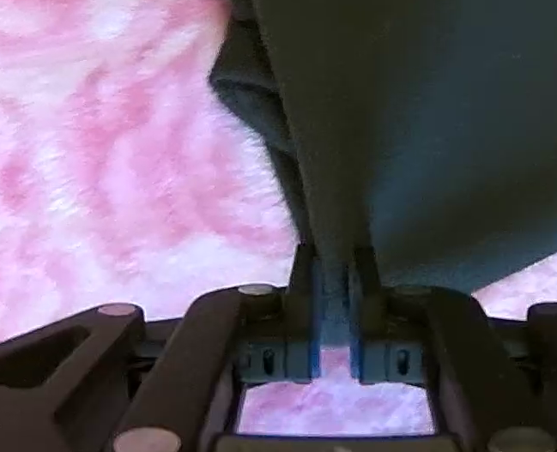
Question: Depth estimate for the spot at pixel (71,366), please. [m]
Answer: 0.080 m

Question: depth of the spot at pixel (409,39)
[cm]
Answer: 18.1 cm

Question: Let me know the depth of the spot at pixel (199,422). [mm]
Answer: 70 mm

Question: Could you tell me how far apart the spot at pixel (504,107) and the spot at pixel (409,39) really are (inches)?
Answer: 1.4 in

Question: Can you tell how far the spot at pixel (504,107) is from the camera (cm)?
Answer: 18.5 cm

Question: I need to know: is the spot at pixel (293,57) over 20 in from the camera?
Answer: No

